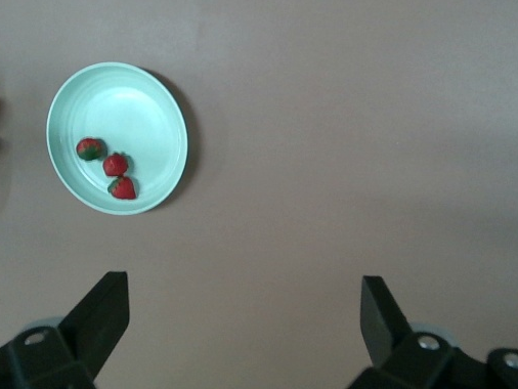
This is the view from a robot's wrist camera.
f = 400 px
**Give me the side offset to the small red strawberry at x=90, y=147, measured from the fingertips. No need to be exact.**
Left 23 cm

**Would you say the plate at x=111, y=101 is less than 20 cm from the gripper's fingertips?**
Nope

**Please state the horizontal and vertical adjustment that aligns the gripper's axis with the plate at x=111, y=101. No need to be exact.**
Left 20 cm, then up 9 cm

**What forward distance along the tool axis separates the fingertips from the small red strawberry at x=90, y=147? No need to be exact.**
About 36 cm

